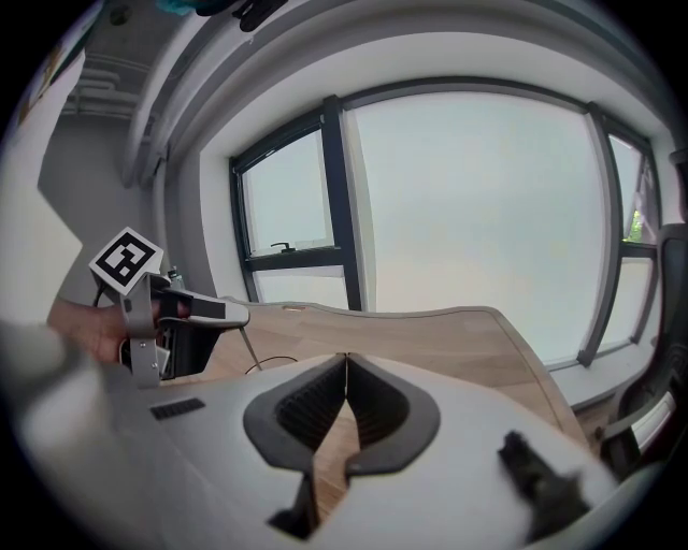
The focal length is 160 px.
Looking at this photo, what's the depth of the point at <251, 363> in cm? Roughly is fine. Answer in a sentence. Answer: Measured from the camera, the point at <251, 363> is 31 centimetres away.
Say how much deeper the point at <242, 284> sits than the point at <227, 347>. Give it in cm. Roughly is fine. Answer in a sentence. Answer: How much farther the point at <242, 284> is than the point at <227, 347> from the camera: 80 centimetres.
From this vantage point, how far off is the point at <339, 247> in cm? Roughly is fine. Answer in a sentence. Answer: Seen from the camera, the point at <339, 247> lies at a depth of 84 centimetres.
